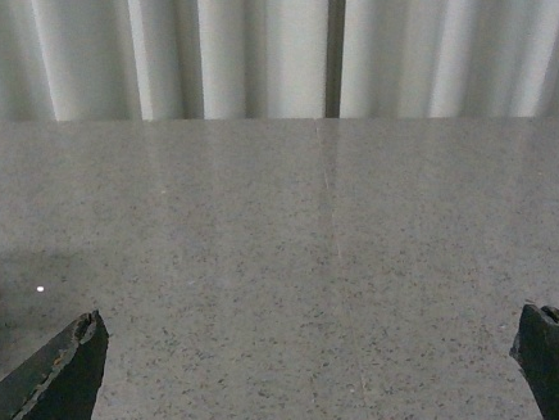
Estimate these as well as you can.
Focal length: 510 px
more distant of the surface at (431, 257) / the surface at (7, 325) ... the surface at (431, 257)
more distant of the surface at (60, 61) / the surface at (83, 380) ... the surface at (60, 61)
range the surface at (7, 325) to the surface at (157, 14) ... 42.5cm
